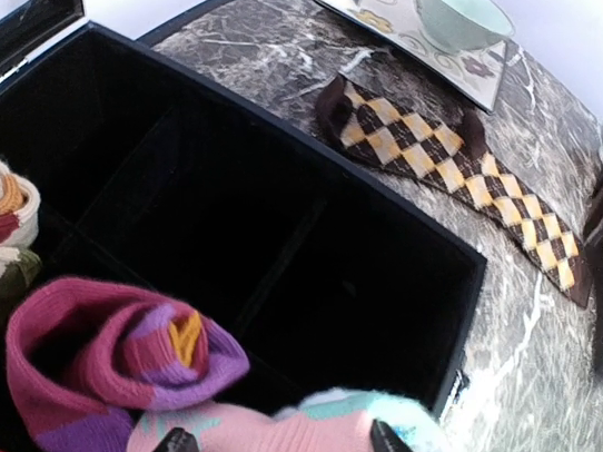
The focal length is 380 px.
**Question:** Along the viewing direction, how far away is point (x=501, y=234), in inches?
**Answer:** Roughly 11.2 in from the viewpoint.

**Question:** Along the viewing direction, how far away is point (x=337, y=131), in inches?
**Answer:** Roughly 10.4 in from the viewpoint.

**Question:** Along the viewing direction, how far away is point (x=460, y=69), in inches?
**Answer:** Roughly 14.2 in from the viewpoint.

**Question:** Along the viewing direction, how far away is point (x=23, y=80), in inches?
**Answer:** Roughly 5.5 in from the viewpoint.

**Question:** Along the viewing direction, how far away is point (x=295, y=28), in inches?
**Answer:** Roughly 12.8 in from the viewpoint.

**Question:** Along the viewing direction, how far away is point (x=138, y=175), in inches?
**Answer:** Roughly 6.8 in from the viewpoint.

